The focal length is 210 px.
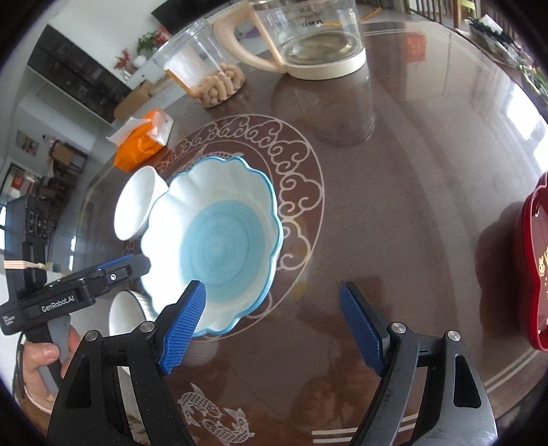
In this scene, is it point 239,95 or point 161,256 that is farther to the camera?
point 239,95

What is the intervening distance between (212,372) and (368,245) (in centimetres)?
22.0

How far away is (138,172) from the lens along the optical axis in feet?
0.912

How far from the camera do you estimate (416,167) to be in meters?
0.180

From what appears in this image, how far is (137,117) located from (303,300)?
2882 millimetres

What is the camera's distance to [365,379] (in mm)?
138

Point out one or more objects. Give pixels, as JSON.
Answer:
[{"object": "red lobed dish", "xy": [535, 275]}]

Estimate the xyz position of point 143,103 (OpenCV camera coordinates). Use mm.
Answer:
(-1698, -1574, 2051)

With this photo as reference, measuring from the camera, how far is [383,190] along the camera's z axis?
188 mm

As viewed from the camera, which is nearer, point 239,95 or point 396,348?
point 396,348

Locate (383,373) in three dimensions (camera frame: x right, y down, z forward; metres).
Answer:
(0.043, 0.058, 0.059)

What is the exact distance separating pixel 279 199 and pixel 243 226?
48 mm

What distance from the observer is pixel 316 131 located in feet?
0.790

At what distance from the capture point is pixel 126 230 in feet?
0.876

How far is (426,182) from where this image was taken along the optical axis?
17.1 cm

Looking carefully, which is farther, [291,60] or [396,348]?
[291,60]

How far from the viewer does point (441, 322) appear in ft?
0.421

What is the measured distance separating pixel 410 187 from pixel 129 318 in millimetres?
376
